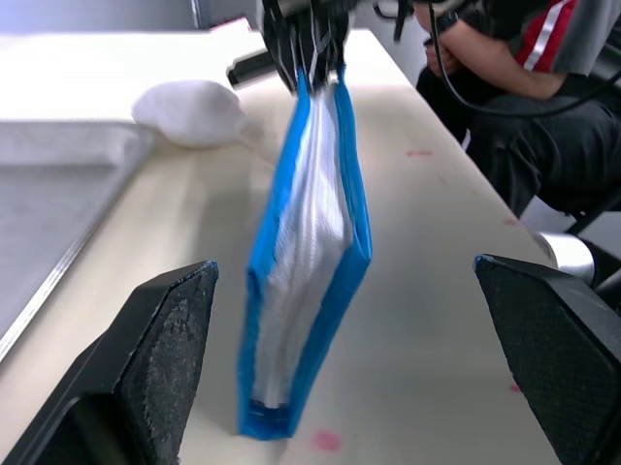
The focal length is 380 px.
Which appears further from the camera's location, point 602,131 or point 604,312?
point 602,131

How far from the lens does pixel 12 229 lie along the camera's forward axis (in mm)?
237

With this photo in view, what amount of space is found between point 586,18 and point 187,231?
926 millimetres

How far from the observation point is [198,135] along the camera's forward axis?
0.946 feet

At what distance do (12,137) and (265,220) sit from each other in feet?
0.95

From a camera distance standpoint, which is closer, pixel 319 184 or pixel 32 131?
pixel 319 184

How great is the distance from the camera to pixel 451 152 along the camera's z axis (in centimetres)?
30.0

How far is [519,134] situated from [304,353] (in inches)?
33.60

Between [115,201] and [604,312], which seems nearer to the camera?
[604,312]

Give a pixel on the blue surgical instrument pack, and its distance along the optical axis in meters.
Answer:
(310, 242), 0.116 meters

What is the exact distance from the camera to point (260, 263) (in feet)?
0.35

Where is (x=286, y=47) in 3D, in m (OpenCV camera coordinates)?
(-0.012, -0.091, 0.190)

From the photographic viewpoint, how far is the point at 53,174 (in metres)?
0.29

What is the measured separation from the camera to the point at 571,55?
782 mm

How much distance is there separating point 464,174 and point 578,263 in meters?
0.21

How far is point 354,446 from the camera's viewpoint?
131mm

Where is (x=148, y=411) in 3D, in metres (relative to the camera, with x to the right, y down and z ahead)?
(-0.027, 0.030, 0.061)

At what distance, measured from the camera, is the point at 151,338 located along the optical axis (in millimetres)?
64
